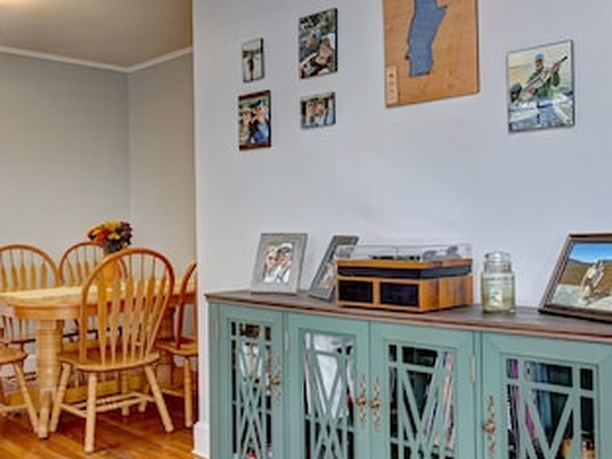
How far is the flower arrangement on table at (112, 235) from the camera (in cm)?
405.1
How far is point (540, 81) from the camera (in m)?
2.07
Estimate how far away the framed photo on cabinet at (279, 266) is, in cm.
275.8
